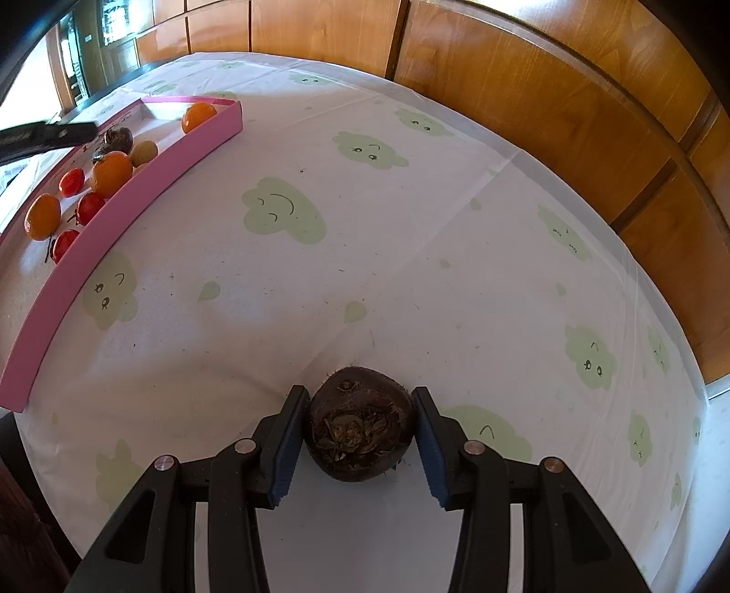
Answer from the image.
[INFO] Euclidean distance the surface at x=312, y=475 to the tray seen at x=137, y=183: 8.0 inches.
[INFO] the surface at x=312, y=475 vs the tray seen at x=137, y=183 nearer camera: The surface at x=312, y=475.
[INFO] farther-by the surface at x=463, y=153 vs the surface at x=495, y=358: 3.1 inches.
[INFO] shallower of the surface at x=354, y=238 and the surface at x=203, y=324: The surface at x=203, y=324.
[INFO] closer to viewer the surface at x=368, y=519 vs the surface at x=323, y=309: The surface at x=368, y=519.
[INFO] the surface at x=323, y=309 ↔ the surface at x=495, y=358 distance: 3.8 inches.
